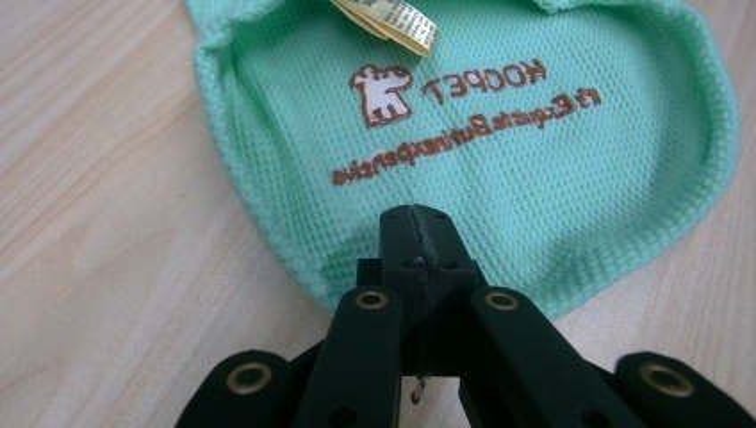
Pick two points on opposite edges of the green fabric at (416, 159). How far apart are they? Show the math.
Real size ~ 16.4 cm
Endpoints: (223, 159), (735, 159)
Size in pixels = 735 - 223 = 512 px
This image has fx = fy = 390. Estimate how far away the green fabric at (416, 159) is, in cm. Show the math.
Depth = focal length * real size / size in pixels = 390 * 16.4 / 512 = 12.5 cm
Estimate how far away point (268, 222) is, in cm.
11.0
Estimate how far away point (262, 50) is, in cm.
13.1
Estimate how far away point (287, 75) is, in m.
0.130
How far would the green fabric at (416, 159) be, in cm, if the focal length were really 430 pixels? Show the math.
Depth = focal length * real size / size in pixels = 430 * 16.4 / 512 = 13.8 cm
